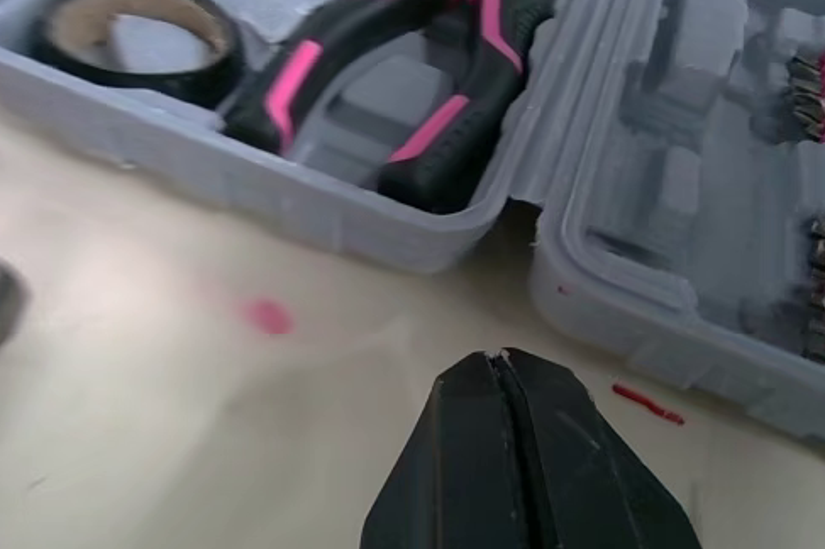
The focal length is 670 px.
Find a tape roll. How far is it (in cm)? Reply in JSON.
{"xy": [71, 27], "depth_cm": 14.7}
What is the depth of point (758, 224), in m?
0.17
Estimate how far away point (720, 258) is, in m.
0.16
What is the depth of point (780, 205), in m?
0.18
